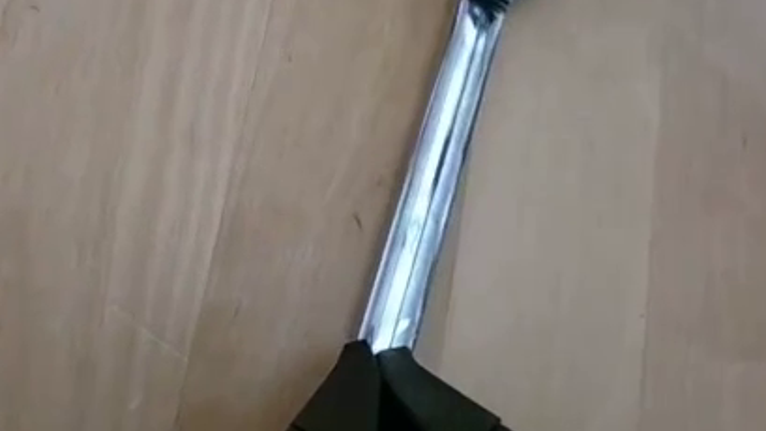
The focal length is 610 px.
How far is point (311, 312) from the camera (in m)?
0.092
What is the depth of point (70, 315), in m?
0.091
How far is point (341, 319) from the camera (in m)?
0.094
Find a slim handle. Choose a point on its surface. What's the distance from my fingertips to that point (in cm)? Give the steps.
Where the fingertips would meet: at (370, 373), depth ≈ 10.9 cm
Slim handle: at (392, 321), depth ≈ 9.5 cm
Forward = object depth - fingertip depth = 9.5 - 10.9 = -1.4 cm
Right of the fingertips ≈ 0.2 cm
Down from the fingertips ≈ -1.0 cm
Distance = sqrt(forward^2 + right^2 + down^2) = sqrt((-1.4)^2 + 0.2^2 + (-1.0)^2) = 1.7 cm
